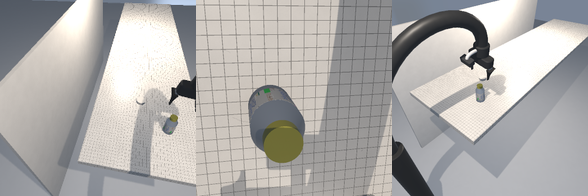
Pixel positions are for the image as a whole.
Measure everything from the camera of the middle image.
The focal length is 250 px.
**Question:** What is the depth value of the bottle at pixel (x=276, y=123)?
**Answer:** around 0.188 metres

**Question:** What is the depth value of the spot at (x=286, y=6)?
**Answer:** around 0.253 metres

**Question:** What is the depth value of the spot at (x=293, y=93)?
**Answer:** around 0.279 metres

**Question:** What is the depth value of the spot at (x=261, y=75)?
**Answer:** around 0.267 metres

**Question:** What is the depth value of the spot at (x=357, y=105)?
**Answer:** around 0.299 metres

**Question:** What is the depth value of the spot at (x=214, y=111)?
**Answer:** around 0.267 metres

